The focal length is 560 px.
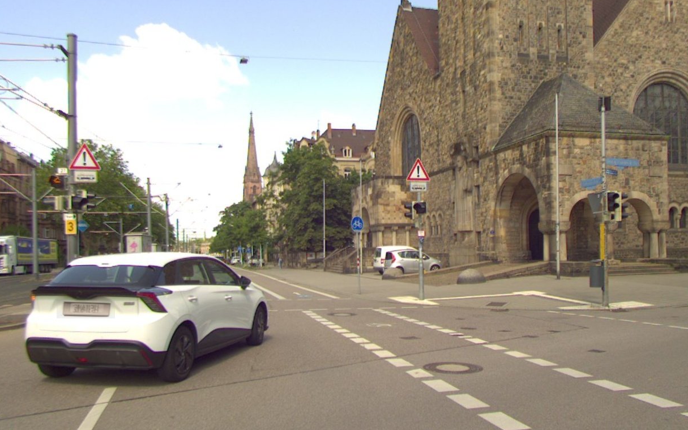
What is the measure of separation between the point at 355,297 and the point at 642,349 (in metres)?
12.7

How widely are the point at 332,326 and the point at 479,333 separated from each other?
3072 mm

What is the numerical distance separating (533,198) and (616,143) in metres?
5.95

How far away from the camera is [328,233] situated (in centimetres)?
5371

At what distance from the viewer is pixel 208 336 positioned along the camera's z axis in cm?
732

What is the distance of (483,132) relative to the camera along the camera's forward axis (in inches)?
1311

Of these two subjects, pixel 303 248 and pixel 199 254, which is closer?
pixel 199 254

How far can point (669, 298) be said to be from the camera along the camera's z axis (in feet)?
53.5

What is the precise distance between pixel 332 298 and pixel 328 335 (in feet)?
31.2

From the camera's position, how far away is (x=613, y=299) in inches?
659

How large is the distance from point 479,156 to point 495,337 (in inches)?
993

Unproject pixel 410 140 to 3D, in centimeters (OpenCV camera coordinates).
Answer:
(549, -592, 4663)

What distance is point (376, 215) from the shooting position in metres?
41.5

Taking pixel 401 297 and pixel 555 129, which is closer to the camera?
pixel 401 297

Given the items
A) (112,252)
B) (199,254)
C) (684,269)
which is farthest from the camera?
(684,269)

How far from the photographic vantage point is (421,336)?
9.86 m

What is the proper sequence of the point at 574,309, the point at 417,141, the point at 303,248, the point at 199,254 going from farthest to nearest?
the point at 303,248
the point at 417,141
the point at 574,309
the point at 199,254

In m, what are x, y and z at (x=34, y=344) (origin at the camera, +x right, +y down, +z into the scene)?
(-3.35, 1.35, 6.09)

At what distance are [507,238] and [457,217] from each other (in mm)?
4388

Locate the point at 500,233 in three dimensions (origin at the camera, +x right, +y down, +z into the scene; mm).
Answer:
(8927, 1008, 31888)

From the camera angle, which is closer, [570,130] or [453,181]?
[570,130]

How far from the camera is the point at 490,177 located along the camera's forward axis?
32.5 m

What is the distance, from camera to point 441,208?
3879 centimetres
